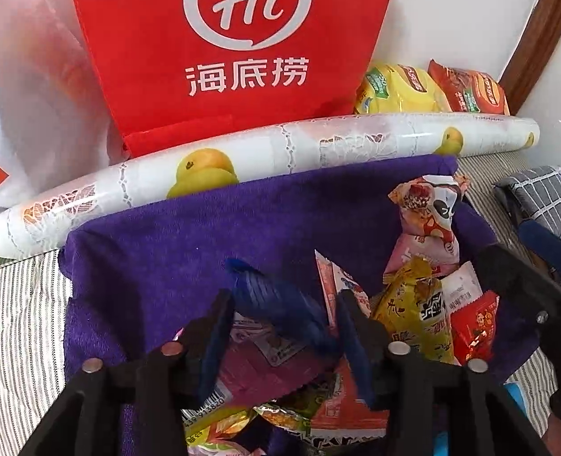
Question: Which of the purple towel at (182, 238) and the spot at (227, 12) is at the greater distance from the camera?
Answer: purple towel at (182, 238)

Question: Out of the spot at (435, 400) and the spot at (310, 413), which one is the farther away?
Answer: spot at (310, 413)

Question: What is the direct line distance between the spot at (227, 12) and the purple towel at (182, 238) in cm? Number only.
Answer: 16.5

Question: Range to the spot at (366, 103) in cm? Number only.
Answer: 26.5

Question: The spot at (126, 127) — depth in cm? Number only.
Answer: 19.2

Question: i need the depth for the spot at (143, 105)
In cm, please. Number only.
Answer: 18.1

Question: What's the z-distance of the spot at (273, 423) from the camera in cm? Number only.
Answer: 10.9

